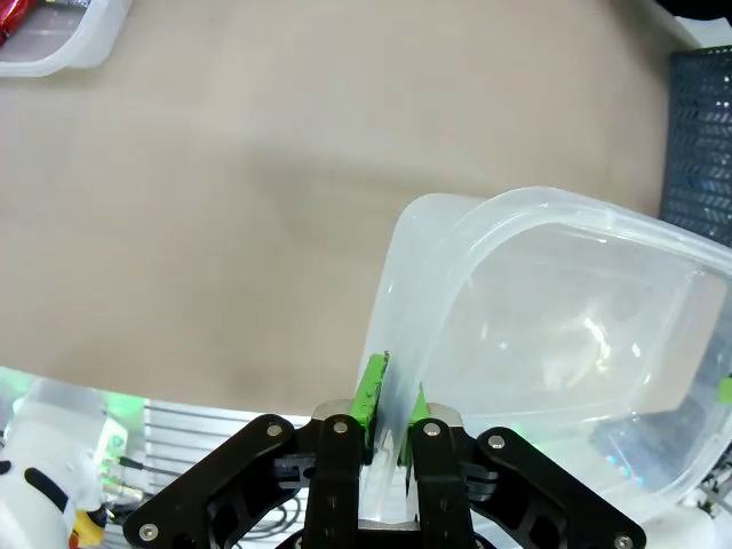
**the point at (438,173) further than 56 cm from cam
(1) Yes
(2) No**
(2)

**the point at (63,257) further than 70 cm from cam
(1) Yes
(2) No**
(2)

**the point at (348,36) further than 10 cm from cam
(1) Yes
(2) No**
(1)

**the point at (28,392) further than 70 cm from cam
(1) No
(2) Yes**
(1)

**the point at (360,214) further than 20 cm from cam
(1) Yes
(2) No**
(1)

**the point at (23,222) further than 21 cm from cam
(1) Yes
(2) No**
(1)

